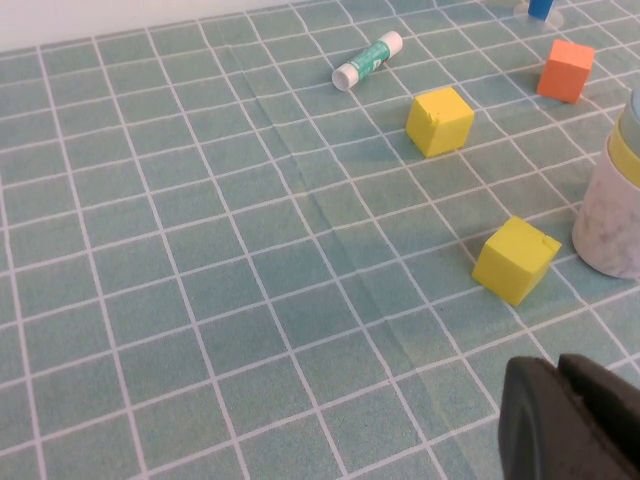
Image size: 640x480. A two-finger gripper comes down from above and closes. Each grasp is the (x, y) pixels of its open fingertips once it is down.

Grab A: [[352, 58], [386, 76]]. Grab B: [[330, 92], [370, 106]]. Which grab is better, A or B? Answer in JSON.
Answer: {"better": "A", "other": "misses"}

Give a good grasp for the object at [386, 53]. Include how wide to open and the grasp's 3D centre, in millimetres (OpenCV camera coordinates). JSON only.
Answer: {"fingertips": [[343, 51], [398, 81]], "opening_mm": 64, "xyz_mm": [43, -163, 547]}

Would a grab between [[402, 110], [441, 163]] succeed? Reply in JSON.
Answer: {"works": true}

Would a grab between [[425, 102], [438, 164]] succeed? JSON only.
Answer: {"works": true}

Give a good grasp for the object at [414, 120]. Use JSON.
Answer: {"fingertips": [[387, 121], [477, 126]]}

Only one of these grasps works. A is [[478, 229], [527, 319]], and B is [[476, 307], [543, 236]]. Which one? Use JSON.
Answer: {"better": "A", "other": "blocked"}

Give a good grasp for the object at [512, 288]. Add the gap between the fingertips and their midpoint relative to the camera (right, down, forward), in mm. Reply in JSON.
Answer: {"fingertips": [[474, 245], [550, 296]], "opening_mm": 58, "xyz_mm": [124, 15, 401]}

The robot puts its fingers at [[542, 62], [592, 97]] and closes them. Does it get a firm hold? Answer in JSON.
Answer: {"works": true}

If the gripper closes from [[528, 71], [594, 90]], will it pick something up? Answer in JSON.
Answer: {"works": true}

